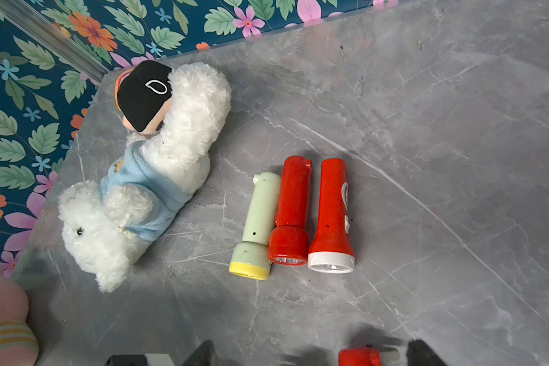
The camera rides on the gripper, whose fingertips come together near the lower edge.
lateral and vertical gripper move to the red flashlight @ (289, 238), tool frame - Left by 0.019 m, down by 0.066 m
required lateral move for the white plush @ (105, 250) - Left
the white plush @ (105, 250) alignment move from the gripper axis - Left by 0.255 m, down by 0.105 m
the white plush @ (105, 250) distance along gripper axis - 0.206 m
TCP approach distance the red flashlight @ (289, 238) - 0.174 m
